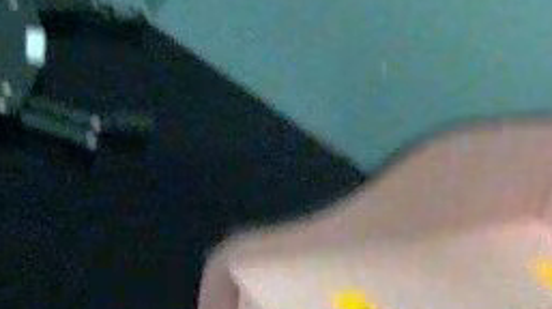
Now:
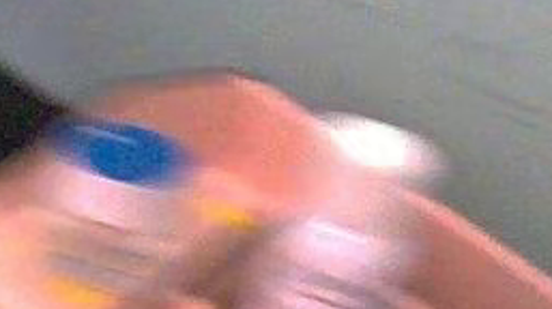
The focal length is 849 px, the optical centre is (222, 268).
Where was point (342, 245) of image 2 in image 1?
out of view
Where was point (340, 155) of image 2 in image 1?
out of view
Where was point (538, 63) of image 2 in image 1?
out of view
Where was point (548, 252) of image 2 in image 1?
out of view
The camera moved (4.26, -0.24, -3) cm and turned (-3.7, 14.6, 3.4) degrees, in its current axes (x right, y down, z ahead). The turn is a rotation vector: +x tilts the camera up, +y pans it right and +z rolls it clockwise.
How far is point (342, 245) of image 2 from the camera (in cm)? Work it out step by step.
Same point in image 1: out of view, so can't triangulate
Estimated depth: about 27.9 cm
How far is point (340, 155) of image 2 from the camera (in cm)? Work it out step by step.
Same point in image 1: out of view, so can't triangulate
Estimated depth: about 27.1 cm
